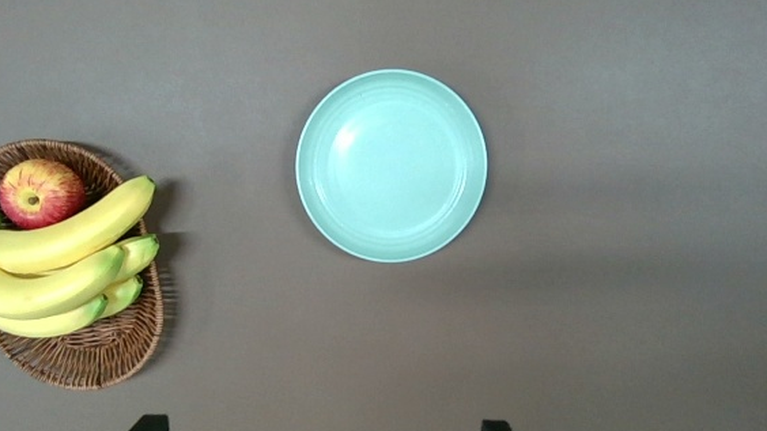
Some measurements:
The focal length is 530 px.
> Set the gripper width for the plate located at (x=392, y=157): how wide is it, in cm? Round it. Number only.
20
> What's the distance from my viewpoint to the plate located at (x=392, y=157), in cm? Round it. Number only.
56
